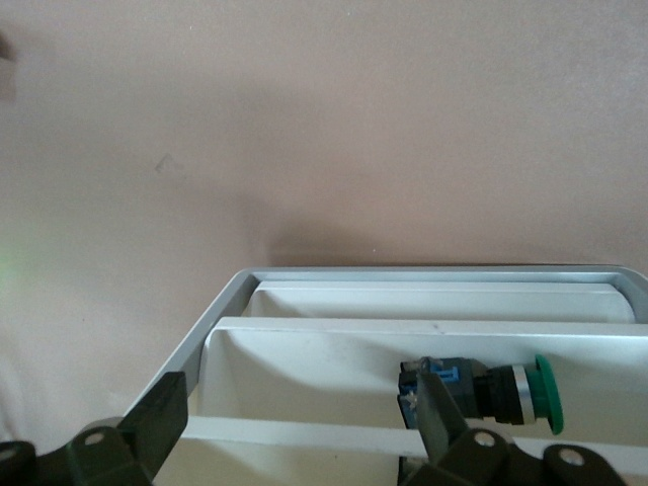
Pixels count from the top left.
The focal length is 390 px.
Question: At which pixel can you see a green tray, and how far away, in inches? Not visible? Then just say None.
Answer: None

Question: Find the green-capped button. Give the pixel, then the depth in inches. Not visible? Then just say None.
Answer: x=506, y=394, 7.6 inches

